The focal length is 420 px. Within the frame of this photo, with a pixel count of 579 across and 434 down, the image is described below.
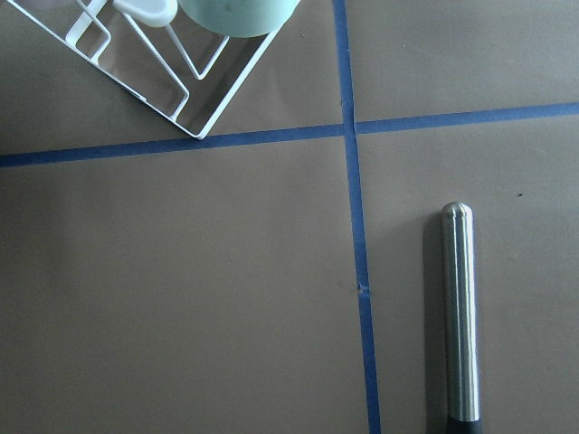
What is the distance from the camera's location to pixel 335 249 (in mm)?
346

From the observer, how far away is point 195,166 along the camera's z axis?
34.3cm

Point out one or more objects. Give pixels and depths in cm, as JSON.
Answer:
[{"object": "white cup rack", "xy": [155, 63], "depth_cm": 33.7}, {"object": "steel muddler", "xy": [459, 316], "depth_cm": 34.0}]

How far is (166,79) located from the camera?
33.8 centimetres

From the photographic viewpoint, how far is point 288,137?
34.3cm

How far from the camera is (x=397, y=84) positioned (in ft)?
1.120

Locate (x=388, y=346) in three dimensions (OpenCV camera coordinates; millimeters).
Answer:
(82, 106, 349)

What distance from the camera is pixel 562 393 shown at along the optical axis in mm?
351

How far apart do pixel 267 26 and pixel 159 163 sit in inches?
5.85

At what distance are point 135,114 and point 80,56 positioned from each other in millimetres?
64

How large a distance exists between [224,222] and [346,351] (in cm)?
14.6

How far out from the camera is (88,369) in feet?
1.141

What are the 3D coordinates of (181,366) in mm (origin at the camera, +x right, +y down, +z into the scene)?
(-90, 122, 349)

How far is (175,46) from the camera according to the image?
13.26 inches

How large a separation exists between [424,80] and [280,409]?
0.296 metres
